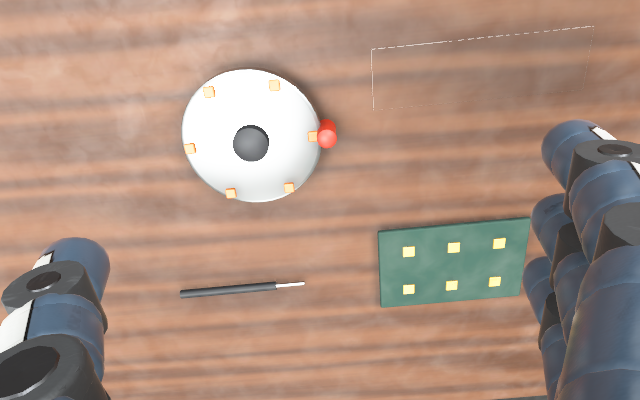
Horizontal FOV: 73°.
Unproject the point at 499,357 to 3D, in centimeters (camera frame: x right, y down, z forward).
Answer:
(28.7, 25.2, 69.0)

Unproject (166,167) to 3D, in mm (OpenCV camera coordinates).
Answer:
(-187, -40, 525)

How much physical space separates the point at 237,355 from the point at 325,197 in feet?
1.01

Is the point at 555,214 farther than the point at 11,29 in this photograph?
No

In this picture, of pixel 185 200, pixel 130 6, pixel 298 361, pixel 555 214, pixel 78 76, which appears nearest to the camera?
pixel 555 214

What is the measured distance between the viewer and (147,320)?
0.64 metres

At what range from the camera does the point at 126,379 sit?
0.69 m

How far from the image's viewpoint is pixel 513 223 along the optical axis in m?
0.56

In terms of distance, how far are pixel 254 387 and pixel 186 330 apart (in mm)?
158

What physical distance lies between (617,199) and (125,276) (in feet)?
2.04

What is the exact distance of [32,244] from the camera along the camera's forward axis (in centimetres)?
57.2

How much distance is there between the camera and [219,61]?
0.47 metres

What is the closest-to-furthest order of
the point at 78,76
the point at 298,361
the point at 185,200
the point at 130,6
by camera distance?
1. the point at 130,6
2. the point at 78,76
3. the point at 185,200
4. the point at 298,361

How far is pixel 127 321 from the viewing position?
637mm

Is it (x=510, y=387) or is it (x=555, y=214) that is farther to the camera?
(x=510, y=387)

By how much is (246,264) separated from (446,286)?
280 mm

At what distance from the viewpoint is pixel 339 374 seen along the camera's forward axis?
700 millimetres

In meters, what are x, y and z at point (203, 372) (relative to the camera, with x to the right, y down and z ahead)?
(-0.187, 0.276, 0.691)

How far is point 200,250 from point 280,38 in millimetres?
295

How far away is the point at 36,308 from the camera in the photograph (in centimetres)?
10.1

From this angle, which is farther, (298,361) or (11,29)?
(298,361)

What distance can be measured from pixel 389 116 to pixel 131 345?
51.4 cm

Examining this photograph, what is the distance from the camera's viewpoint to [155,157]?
519 mm
